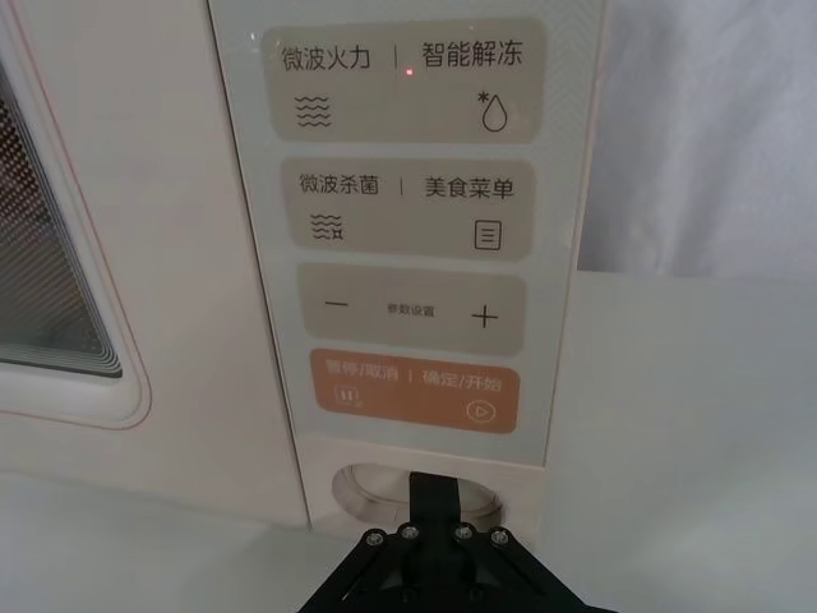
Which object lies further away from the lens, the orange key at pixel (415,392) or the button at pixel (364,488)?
The button.
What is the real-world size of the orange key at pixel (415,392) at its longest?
Roughly 0.058 meters.
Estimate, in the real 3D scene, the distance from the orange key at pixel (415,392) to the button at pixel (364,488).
Roughly 0.048 meters.
